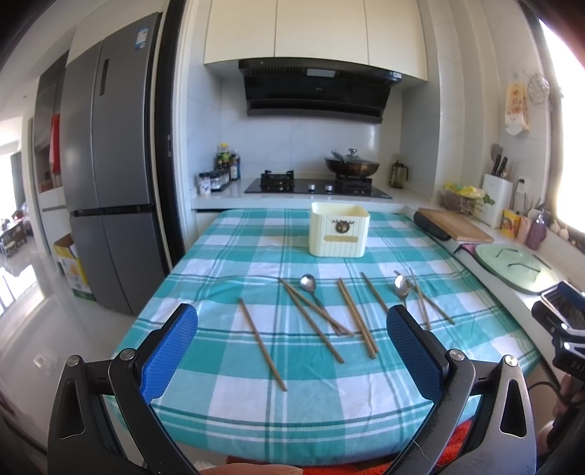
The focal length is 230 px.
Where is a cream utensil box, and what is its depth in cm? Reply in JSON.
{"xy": [338, 228], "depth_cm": 58.4}
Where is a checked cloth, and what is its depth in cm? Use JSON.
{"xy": [224, 403], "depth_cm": 23.6}
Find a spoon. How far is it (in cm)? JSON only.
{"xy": [401, 287], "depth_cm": 46.8}
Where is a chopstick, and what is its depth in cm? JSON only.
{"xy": [313, 325], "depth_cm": 38.9}
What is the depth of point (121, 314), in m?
1.24
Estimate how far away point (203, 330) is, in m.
0.36
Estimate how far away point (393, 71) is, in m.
0.86
